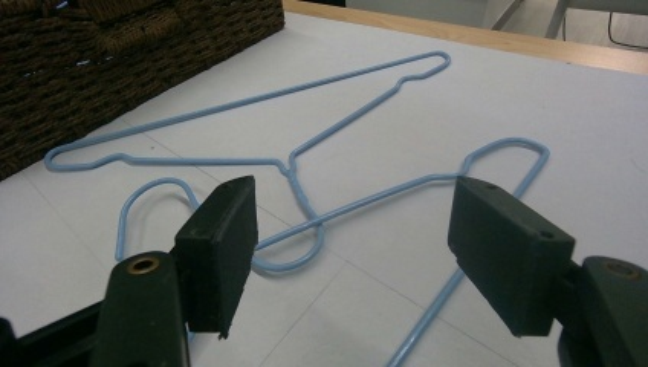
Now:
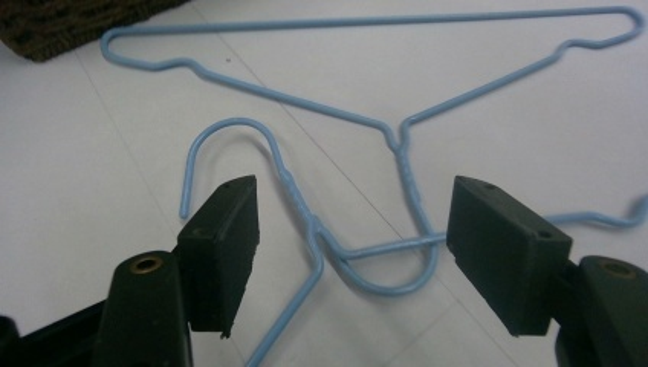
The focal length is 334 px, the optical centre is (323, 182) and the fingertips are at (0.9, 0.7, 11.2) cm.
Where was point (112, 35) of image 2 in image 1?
[54, 153]
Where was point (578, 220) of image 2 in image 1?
[424, 183]
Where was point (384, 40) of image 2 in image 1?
[270, 107]
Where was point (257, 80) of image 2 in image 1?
[176, 155]
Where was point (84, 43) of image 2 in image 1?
[31, 164]
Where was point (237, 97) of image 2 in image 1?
[161, 170]
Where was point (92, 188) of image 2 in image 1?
[39, 263]
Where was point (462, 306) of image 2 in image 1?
[351, 265]
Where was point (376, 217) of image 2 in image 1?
[277, 222]
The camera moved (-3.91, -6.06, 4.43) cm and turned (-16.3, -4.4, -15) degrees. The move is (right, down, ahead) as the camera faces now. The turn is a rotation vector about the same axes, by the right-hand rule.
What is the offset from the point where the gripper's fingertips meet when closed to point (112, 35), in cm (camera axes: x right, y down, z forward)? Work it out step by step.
Match in image 1: (54, 153)
Lens distortion: small
With the camera's turn undone = (54, 153) rotated by (16.3, 4.4, 15) degrees = (100, -13)
Parallax in y = -13 - 35 = -48 px
Pixels from centre = -13 - 182 = -195 px
Depth = (focal length · move down - pixels from centre · move ahead) / parallax = (334 · (-6.06) - (-195) · 4.43) / (-48) = (-2024.04 - (-863.85)) / (-48) = -1160.19 / (-48) = 24.2 cm
Right of the camera ≈ -15.5 cm
Down from the camera ≈ -10.8 cm
Offset = (right, down, depth) - fingertips = (-15.5, -10.8, 24.2) - (0.9, 0.7, 11.2) = (-16.4, -11.5, 13.0) cm
Between the fingers? no
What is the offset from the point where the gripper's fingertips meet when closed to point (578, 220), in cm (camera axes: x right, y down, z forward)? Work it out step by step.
Match in image 1: (424, 183)
Lens distortion: small
With the camera's turn undone = (424, 183) rotated by (16.3, 4.4, 15) degrees = (465, 117)
Parallax in x = 465 - 578 = -113 px
Pixels from centre = 465 - 323 = 142 px
Depth = (focal length · move right - pixels from centre · move ahead) / parallax = (334 · (-3.91) - 142 · 4.43) / (-113) = (-1305.94 - 629.06) / (-113) = -1935 / (-113) = 17.1 cm
Right of the camera ≈ 13.2 cm
Down from the camera ≈ 2.0 cm
Offset = (right, down, depth) - fingertips = (13.2, 2.0, 17.1) - (0.9, 0.7, 11.2) = (12.3, 1.3, 5.9) cm
Between the fingers? no
